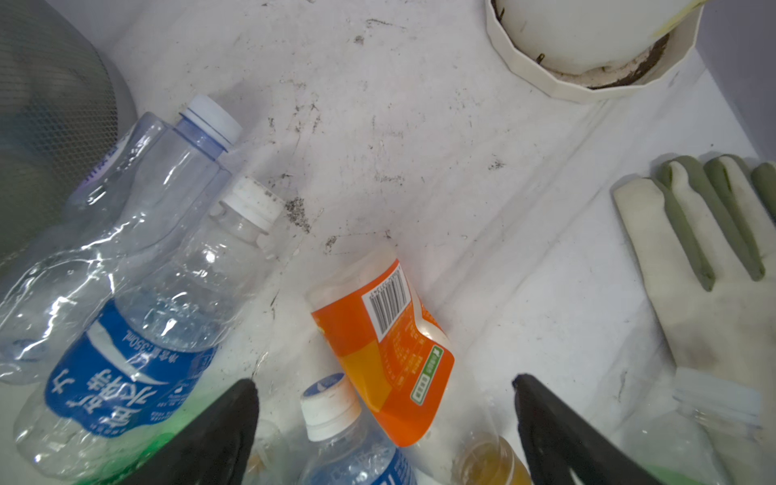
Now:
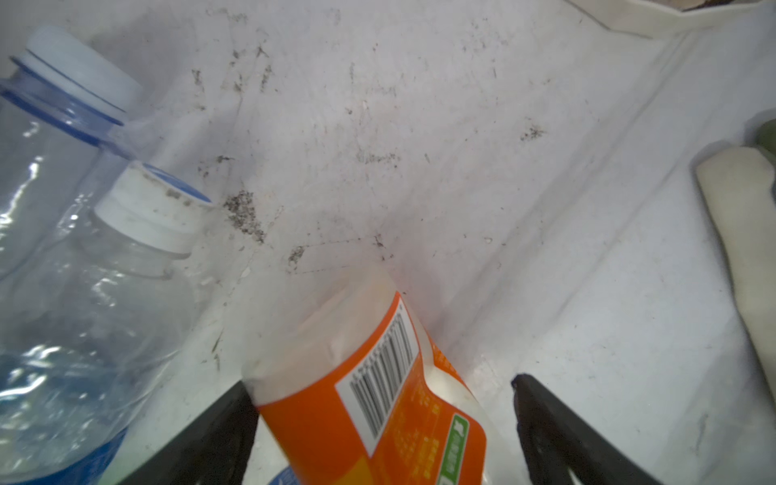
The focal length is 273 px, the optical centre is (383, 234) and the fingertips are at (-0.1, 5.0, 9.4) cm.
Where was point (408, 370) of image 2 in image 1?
[403, 307]
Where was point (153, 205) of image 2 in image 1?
[257, 199]
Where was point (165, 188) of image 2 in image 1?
[264, 190]
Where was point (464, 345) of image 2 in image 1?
[445, 310]
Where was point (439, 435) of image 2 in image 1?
[423, 354]
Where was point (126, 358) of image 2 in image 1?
[235, 288]
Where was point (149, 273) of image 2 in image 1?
[249, 239]
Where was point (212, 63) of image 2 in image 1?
[281, 114]
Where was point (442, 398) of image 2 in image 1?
[427, 336]
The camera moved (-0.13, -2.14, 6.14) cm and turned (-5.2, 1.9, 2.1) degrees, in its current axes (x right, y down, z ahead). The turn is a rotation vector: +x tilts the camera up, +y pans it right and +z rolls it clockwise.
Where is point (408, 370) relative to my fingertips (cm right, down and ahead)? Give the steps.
In image 1: (403, 307)
Lens distortion: small
Without the rotation = (403, 307) rotated by (5.2, -1.9, -2.1) degrees = (396, 280)
Parallax in y = 280 - 370 = -90 px
Pixels from centre = 280 - 234 = 46 px
Depth = (focal length * move down - pixels from centre * move ahead) / parallax = (273 * (-2.14) - 46 * 6.14) / (-90) = (-584.22 - 282.44) / (-90) = -866.66 / (-90) = 9.6 cm
Right of the camera ~ 0.9 cm
Down from the camera ~ 4.5 cm
Offset = (right, down, depth) - fingertips = (0.9, 4.5, 9.6) - (-0.1, 5.0, 9.4) = (1.0, -0.5, 0.2) cm
Would closing now pinch that exact spot? yes
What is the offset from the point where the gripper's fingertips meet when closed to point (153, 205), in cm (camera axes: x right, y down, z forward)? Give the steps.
In image 1: (257, 199)
Lens distortion: small
Without the rotation = (257, 199) rotated by (5.2, -1.9, -2.1) degrees = (242, 178)
Parallax in x = 242 - 153 = 89 px
Pixels from centre = 242 - 383 = -141 px
Depth = (focal length * move right - pixels from centre * move ahead) / parallax = (273 * (-0.13) - (-141) * 6.14) / 89 = (-35.49 - (-865.74)) / 89 = 830.25 / 89 = 9.3 cm
Right of the camera = (x - centre x) * depth / focal length = (153 - 383) * 9.3 / 273 = -7.8 cm
Down from the camera = (y - centre y) * depth / focal length = (205 - 234) * 9.3 / 273 = -1.0 cm
Offset = (right, down, depth) - fingertips = (-7.8, -1.0, 9.3) - (-0.1, 5.0, 9.4) = (-7.7, -6.0, -0.1) cm
Would closing now pinch that exact spot? no
